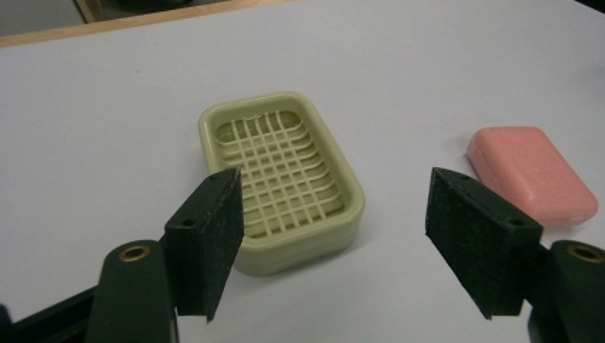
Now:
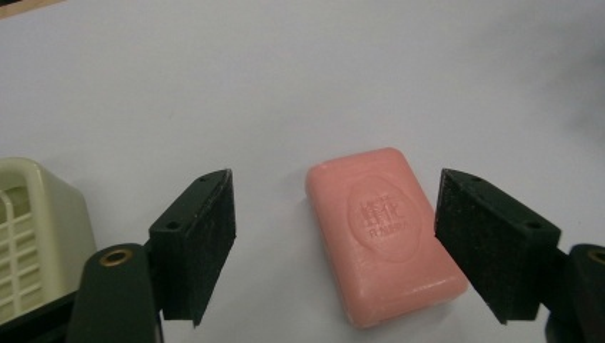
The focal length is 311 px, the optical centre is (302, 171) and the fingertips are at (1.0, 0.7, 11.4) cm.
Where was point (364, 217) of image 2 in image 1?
[524, 161]
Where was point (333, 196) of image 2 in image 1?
[500, 146]
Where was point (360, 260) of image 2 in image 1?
[526, 182]
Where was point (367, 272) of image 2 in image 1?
[532, 188]
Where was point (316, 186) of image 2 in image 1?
[487, 139]
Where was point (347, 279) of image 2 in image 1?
[517, 191]
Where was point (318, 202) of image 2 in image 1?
[489, 149]
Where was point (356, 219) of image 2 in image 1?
[519, 161]
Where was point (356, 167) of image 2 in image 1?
[513, 134]
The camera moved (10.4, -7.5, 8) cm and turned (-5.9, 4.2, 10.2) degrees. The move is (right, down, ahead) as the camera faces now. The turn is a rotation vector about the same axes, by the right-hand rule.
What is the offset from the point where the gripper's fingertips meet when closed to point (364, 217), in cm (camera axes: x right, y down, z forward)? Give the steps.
Match in image 1: (524, 161)
Lens distortion: small
Corrected for the turn = (524, 161) rotated by (5.9, -4.2, -10.2) degrees = (486, 94)
Disparity in y = 94 - 217 = -123 px
Pixels from centre = 94 - 171 = -77 px
Depth = (focal length * move down - pixels from centre * move ahead) / disparity = (311 * (-7.5) - (-77) * 8) / (-123) = (-2332.5 - (-616)) / (-123) = -1716.5 / (-123) = 14.0 cm
Right of the camera = (x - centre x) * depth / focal length = (364 - 302) * 14.0 / 311 = 2.8 cm
Down from the camera = (y - centre y) * depth / focal length = (217 - 171) * 14.0 / 311 = 2.1 cm
From the fingertips = (right, down, depth) - fingertips = (2.8, 2.1, 14.0) - (1.0, 0.7, 11.4) = (1.8, 1.4, 2.6) cm
If I closed now, would that point be between the fingertips? no
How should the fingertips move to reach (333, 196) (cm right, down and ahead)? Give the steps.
Match in image 1: (500, 146)
Lens distortion: small
Corrected for the turn = (500, 146) rotated by (5.9, -4.2, -10.2) degrees = (463, 83)
Disparity in x = 463 - 333 = 130 px
Pixels from centre = 463 - 302 = 161 px
Depth = (focal length * move right - pixels from centre * move ahead) / disparity = (311 * 10.4 - 161 * 8) / 130 = (3234.4 - 1288) / 130 = 1946.4 / 130 = 15.0 cm
Right of the camera = (x - centre x) * depth / focal length = (333 - 302) * 15.0 / 311 = 1.5 cm
Down from the camera = (y - centre y) * depth / focal length = (196 - 171) * 15.0 / 311 = 1.2 cm
From the fingertips = (right, down, depth) - fingertips = (1.5, 1.2, 15.0) - (1.0, 0.7, 11.4) = (0.5, 0.5, 3.6) cm
If I closed now, would that point be between the fingertips? no
